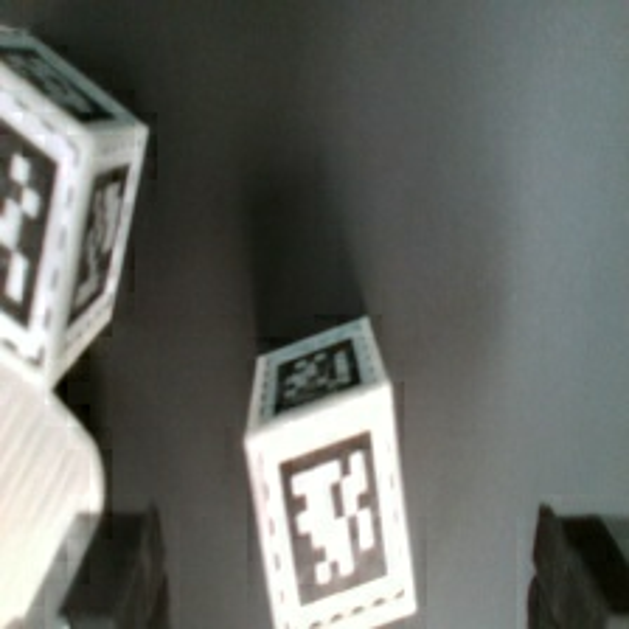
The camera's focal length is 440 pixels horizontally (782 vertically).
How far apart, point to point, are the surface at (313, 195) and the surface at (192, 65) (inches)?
about 1.3 in
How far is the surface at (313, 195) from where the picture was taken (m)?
about 0.114 m
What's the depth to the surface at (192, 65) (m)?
about 0.108 m
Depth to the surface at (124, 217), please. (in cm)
about 11.1 cm
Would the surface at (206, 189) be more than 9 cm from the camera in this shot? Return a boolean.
true
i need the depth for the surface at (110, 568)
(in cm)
about 6.9 cm
